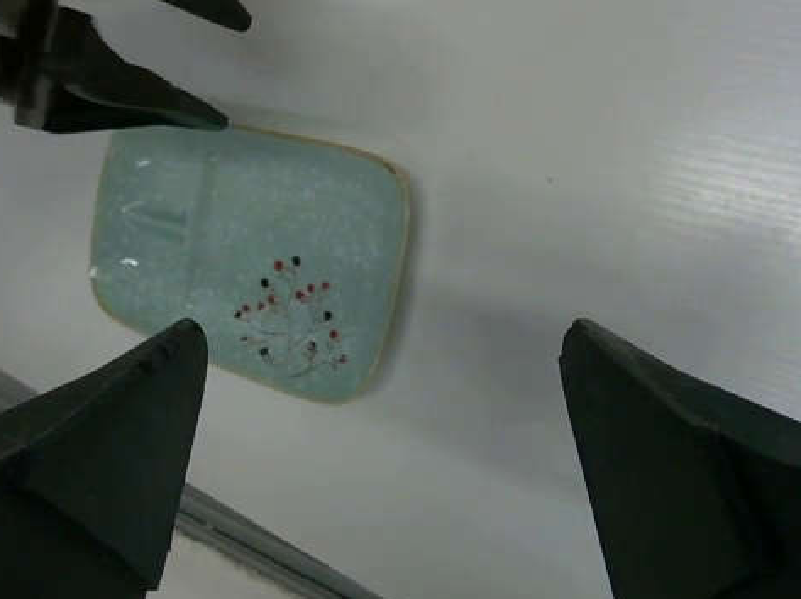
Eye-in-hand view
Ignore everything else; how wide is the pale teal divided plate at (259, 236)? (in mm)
134 mm
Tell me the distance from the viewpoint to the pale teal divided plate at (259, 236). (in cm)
36.1 cm
